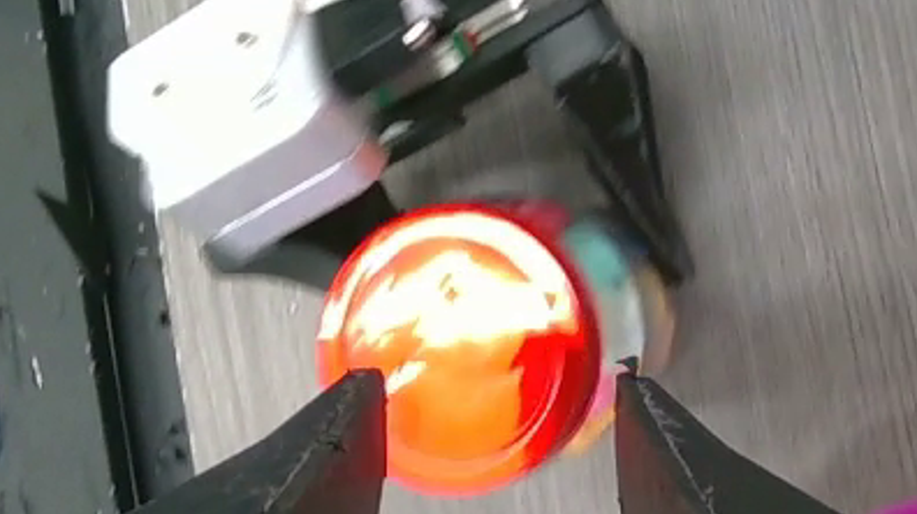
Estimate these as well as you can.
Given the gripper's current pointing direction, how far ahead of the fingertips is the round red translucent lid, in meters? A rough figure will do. 0.04 metres
